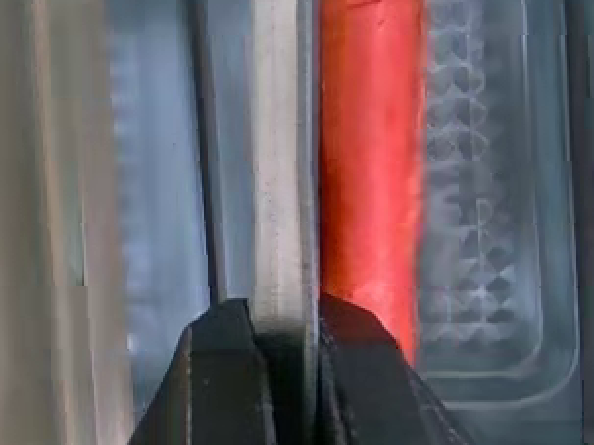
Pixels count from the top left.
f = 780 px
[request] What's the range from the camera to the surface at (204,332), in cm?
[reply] 7.7 cm.
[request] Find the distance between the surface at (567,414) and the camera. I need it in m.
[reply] 0.273 m.
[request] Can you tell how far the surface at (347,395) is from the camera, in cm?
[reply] 6.8 cm.
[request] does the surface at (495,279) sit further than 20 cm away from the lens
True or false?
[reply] True.
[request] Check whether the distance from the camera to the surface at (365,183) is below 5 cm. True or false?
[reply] False.
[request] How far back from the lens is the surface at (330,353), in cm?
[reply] 7.3 cm.
